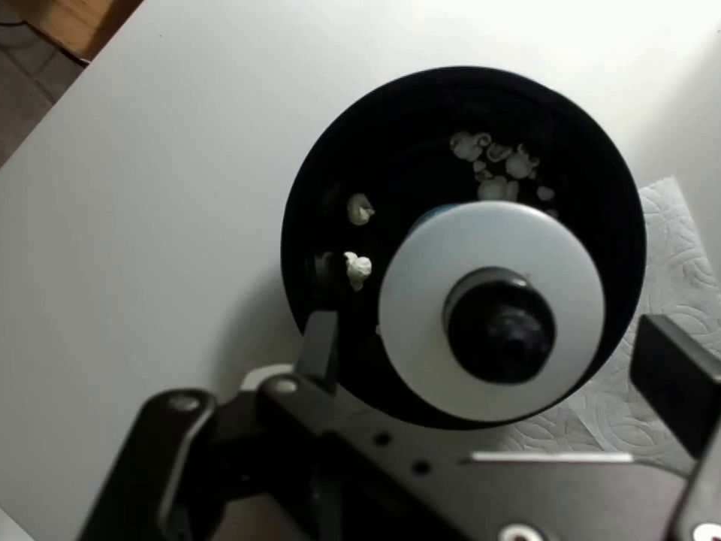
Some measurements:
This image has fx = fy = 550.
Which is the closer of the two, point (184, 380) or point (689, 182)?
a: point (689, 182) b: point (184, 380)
a
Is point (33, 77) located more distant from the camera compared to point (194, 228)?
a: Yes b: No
a
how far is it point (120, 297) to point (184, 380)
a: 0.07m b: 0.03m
a
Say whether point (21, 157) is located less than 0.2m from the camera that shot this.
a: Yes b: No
b
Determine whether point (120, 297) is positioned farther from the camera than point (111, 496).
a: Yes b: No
a
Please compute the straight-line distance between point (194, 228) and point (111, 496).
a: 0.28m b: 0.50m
a
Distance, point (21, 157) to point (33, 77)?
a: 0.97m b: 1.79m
a
